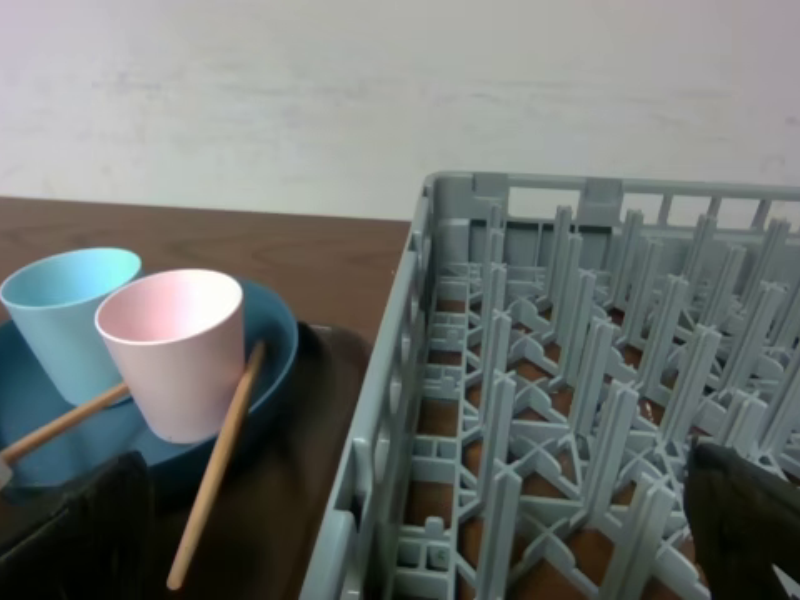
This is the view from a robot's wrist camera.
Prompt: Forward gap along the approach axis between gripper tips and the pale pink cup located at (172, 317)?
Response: around 22.0 centimeters

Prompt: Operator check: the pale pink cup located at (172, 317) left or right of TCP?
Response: left

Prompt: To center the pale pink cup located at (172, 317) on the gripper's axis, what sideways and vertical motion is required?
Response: left: 14.4 centimeters; down: 7.6 centimeters

